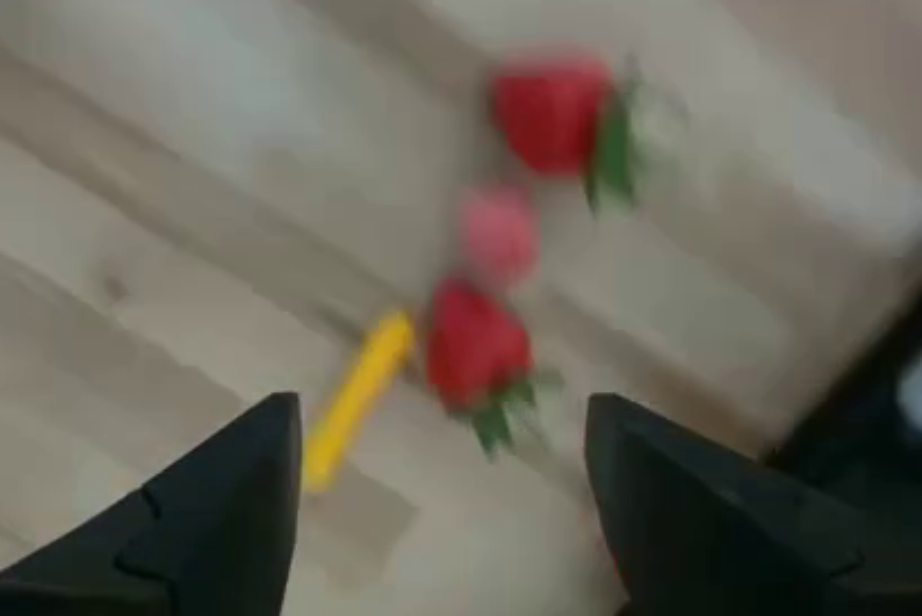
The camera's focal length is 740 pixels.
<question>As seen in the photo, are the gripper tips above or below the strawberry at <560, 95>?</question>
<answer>Below</answer>
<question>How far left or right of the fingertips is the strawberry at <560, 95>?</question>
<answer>0.031 m to the right</answer>
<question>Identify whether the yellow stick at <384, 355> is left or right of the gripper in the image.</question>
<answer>Left</answer>
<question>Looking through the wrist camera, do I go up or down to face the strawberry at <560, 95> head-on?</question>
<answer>Up</answer>
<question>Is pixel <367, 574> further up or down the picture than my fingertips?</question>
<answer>Down</answer>
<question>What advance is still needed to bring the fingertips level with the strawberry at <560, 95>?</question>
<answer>Around 0.097 m</answer>
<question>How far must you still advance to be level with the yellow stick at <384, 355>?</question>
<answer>Around 0.109 m</answer>
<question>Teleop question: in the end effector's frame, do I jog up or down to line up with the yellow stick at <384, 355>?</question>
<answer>Down</answer>
